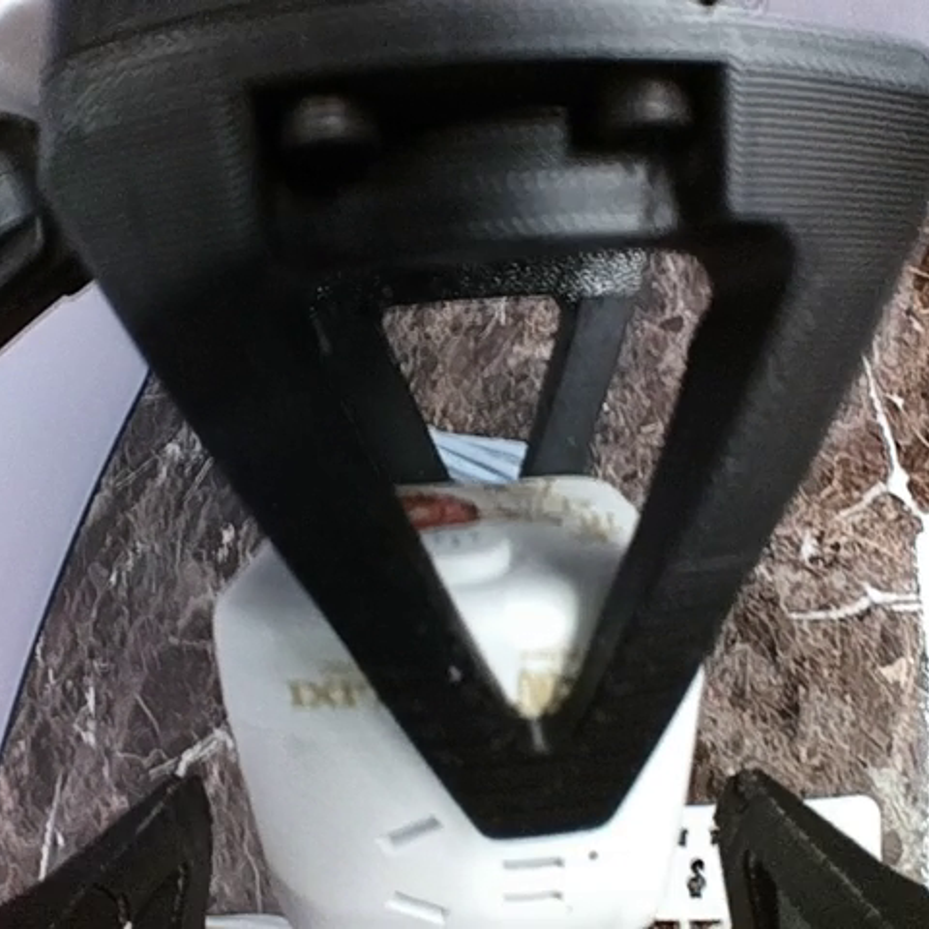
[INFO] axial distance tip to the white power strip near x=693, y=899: 6.4 cm
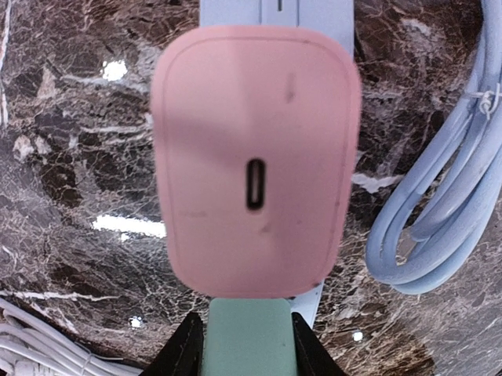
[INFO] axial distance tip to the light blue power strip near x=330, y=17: 1.4 cm
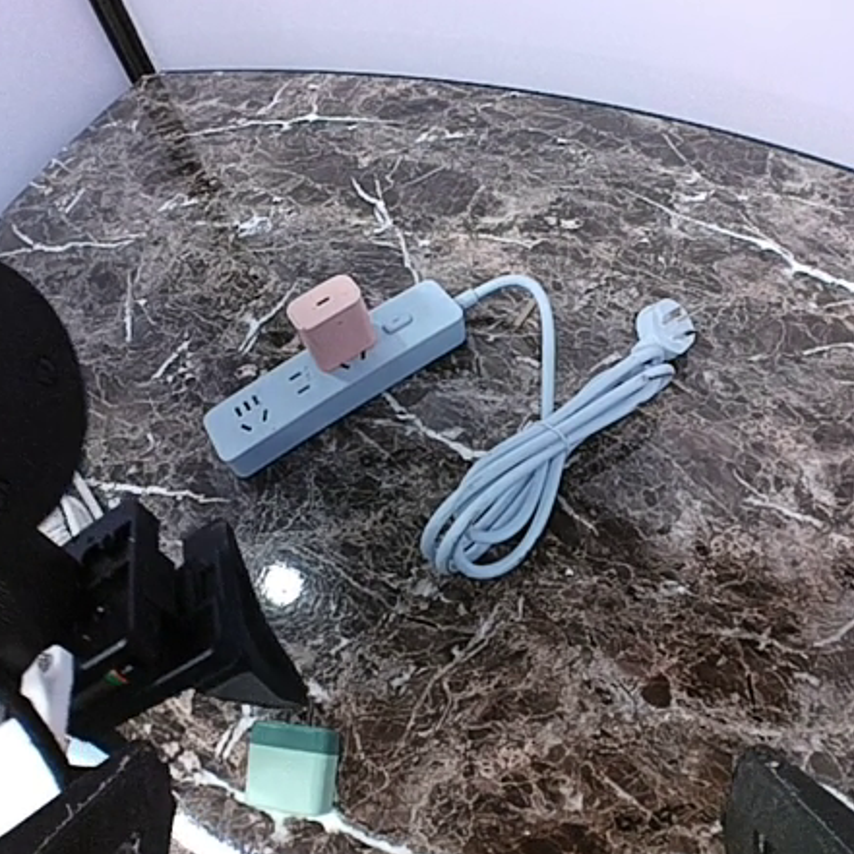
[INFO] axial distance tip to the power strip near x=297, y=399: 30.4 cm
